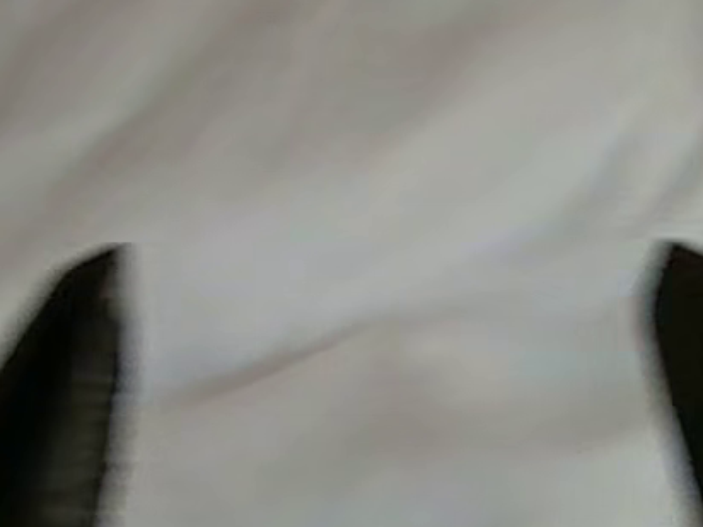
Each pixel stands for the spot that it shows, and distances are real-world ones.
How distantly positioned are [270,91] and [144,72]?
0.048 meters

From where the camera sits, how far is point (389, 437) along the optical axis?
37.3cm

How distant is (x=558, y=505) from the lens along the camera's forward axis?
403 mm

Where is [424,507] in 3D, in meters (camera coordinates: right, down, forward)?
(0.024, 0.081, 0.367)

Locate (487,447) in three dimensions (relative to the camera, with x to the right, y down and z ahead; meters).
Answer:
(0.048, 0.066, 0.395)

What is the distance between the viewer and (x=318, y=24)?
1.409 feet

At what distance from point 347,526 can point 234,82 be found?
0.157 metres

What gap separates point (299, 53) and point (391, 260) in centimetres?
8.4

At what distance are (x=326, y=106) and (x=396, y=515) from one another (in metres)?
0.149

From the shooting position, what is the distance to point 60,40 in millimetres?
362

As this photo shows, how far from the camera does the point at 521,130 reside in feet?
1.545

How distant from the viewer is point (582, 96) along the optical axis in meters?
0.506

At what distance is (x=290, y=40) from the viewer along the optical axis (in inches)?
16.42

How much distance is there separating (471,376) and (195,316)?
0.115 m

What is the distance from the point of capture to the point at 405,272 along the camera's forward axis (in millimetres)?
408

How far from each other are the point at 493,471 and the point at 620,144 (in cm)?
19.3

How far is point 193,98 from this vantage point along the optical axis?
1.233ft

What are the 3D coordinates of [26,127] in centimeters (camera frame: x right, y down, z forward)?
(-9.9, -4.2, 33.6)
